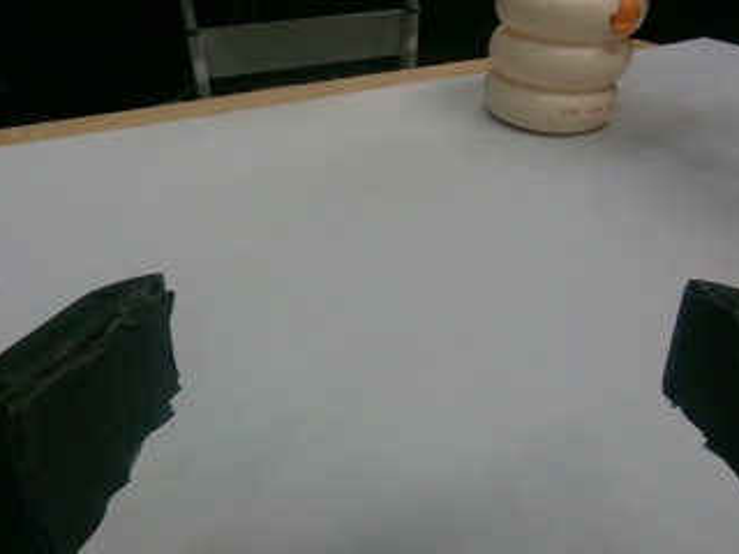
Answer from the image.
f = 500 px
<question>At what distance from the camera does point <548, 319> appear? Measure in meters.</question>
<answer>0.223 metres or so.</answer>
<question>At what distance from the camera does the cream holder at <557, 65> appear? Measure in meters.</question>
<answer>0.343 metres or so.</answer>
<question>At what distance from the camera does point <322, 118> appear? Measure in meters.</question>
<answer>0.402 metres or so.</answer>
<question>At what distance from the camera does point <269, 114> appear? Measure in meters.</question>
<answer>0.411 metres or so.</answer>
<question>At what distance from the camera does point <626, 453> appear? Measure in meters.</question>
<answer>0.173 metres or so.</answer>
